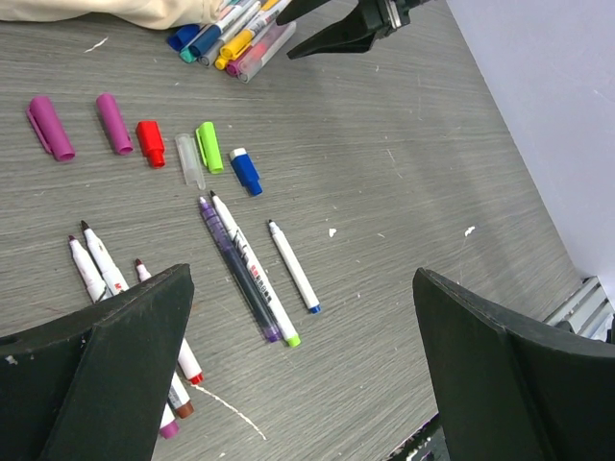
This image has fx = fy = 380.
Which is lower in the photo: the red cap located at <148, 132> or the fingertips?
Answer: The fingertips.
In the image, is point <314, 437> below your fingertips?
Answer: Yes.
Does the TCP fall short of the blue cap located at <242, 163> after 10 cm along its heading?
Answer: Yes.
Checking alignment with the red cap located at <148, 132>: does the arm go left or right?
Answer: left
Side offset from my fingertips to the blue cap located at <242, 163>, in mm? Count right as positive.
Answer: -51
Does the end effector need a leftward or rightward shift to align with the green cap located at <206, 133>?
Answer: left
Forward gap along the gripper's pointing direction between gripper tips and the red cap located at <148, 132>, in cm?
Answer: 14.3
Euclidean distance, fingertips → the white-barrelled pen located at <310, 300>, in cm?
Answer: 15.8
